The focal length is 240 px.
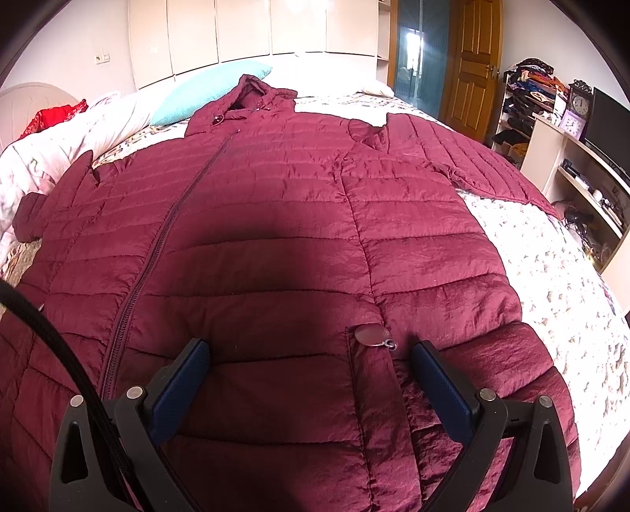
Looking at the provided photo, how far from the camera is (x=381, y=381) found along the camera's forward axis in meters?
0.10

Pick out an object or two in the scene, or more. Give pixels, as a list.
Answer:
- door (472, 59)

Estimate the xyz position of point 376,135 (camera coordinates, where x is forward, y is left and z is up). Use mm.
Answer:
(242, -76, 158)

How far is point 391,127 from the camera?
0.25 meters

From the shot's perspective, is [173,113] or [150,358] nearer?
[150,358]

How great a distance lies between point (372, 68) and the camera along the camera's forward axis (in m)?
1.46

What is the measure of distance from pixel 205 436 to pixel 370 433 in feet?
0.24

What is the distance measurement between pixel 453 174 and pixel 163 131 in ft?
2.45

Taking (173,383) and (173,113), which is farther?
(173,113)

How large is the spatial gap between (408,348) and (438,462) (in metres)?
0.06

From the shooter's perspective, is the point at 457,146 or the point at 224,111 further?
the point at 224,111

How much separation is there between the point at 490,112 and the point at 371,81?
188.5cm

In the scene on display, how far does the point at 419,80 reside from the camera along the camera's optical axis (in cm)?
208.1

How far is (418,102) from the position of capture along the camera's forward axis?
2.33 m

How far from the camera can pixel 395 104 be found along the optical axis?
0.60m

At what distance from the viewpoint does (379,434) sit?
0.266 feet

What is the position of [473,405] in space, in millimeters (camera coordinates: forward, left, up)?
(57, -53, -44)

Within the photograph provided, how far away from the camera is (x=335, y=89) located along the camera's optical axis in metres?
0.66
